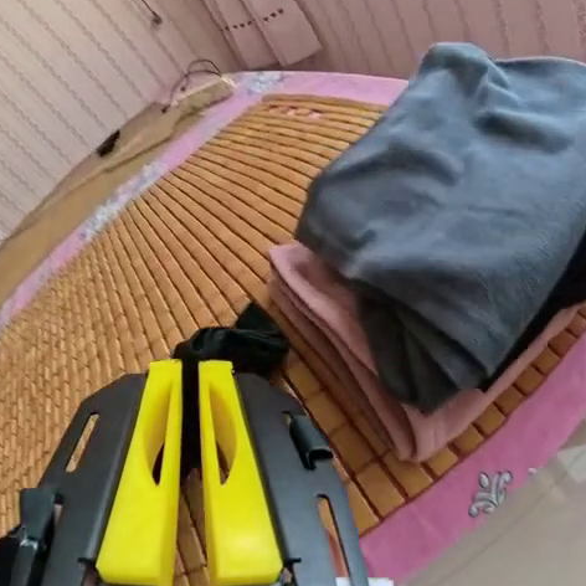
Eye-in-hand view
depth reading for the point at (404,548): 0.190m
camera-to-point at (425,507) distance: 0.194m
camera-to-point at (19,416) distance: 0.402m
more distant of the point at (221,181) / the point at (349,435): the point at (221,181)
